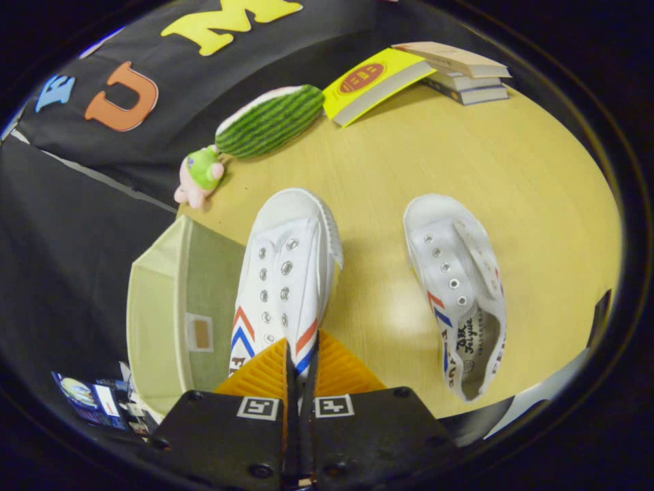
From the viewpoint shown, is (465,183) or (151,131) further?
(151,131)

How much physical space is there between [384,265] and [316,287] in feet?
0.50

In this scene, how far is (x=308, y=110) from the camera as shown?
39.7cm

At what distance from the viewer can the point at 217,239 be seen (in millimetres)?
249

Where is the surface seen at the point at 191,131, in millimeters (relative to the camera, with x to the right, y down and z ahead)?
(-463, -477, 589)

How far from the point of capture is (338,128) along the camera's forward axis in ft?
1.25

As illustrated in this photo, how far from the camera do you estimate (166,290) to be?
12.49 inches

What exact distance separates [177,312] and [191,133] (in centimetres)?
77.2

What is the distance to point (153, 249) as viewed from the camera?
250 millimetres

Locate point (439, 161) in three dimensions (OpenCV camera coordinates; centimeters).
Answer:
(15.5, -12.9, 25.7)

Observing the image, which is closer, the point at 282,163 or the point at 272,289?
the point at 272,289

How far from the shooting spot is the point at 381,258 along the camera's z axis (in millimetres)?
262

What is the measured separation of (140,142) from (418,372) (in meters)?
1.07

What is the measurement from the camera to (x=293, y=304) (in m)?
0.12

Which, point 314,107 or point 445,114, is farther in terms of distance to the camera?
point 314,107

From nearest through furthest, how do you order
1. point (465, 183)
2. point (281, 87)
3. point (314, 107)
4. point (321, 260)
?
point (321, 260) < point (465, 183) < point (314, 107) < point (281, 87)

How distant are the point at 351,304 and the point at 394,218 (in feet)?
0.43

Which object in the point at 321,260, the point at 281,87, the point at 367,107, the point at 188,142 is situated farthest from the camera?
the point at 188,142

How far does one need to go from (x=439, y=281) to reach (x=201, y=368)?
0.23m

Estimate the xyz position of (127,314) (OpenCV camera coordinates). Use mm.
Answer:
(-309, 124, 230)

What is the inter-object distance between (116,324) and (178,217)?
0.68 meters

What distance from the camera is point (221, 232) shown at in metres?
0.46

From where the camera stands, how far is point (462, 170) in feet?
0.78
